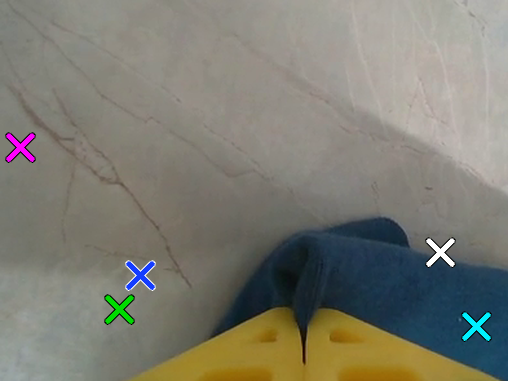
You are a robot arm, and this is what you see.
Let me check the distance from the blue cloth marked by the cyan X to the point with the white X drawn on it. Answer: 23 millimeters
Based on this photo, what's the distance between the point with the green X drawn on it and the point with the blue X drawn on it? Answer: 8 millimeters
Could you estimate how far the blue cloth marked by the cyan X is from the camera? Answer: 143 millimeters
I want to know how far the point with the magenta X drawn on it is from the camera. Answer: 86 millimeters
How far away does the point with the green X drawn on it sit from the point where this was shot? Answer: 104 millimeters
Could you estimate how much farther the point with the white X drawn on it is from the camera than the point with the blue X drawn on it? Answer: 46 millimeters
